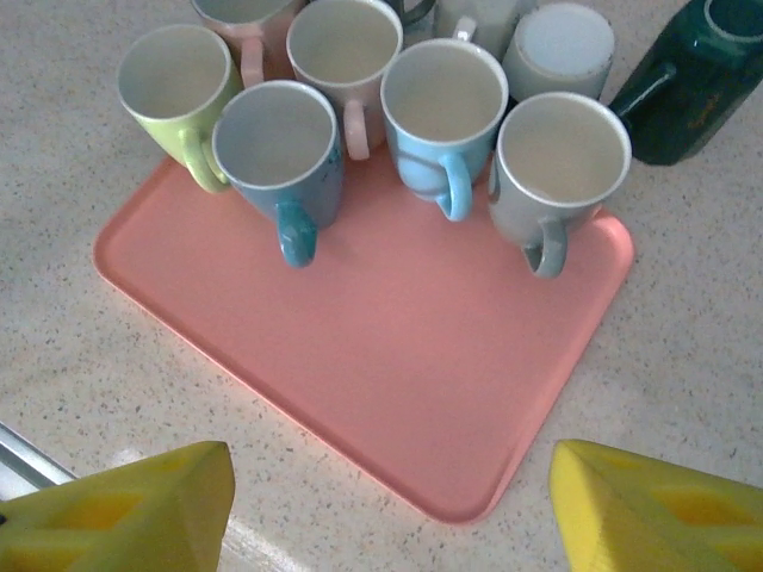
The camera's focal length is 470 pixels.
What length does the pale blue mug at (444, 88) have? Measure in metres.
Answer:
~0.13 m
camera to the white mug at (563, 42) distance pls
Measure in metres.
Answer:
~0.31 m
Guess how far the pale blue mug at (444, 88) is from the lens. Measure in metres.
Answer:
~0.32 m
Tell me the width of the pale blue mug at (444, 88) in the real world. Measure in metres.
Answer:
~0.08 m
